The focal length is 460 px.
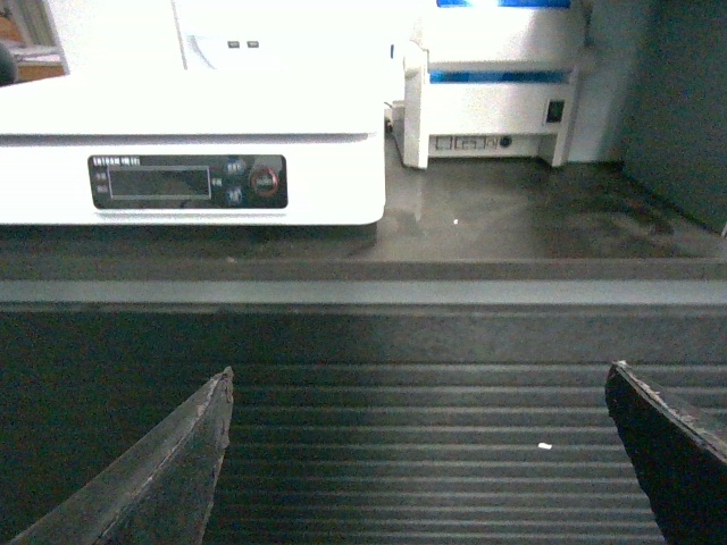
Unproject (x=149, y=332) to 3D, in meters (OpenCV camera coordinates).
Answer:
(-0.162, 0.036, 0.336)

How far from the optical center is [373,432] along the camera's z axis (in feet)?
1.255

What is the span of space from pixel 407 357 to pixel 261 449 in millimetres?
155

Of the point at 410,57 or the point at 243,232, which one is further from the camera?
the point at 410,57

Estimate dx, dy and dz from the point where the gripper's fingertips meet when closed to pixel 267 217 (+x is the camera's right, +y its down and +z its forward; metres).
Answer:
(-0.078, -0.067, 0.208)

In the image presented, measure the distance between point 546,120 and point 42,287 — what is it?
18.09 inches

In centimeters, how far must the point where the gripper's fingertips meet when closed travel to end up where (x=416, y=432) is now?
30.2

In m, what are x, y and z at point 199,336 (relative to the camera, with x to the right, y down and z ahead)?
(-0.126, 0.039, 0.336)

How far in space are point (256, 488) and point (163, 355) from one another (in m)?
0.159

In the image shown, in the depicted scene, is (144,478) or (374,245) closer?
(144,478)

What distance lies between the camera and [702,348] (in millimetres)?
342

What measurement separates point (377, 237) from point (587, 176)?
10.10 inches

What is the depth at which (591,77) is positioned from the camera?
1.460 ft

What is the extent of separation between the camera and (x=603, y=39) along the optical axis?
42.7 centimetres

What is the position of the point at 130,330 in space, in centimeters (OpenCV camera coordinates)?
(-17.6, 3.5, 33.6)

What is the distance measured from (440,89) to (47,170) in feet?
1.083

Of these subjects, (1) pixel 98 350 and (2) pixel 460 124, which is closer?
(1) pixel 98 350

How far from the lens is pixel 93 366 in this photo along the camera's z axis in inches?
13.80

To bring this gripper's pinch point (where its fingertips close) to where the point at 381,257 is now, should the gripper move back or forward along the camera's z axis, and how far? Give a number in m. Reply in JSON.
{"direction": "forward", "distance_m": 0.214}

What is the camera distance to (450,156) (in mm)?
509

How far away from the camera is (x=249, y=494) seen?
16.53 inches

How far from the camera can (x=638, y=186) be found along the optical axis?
17.15 inches

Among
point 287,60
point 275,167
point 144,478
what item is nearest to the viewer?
point 144,478

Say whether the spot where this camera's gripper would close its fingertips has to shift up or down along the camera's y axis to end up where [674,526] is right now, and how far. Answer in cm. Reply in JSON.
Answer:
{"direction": "down", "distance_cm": 1.9}

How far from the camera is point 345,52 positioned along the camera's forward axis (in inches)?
23.17

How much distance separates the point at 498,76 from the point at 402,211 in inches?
6.93

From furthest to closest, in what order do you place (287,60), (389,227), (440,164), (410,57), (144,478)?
(287,60), (440,164), (410,57), (389,227), (144,478)
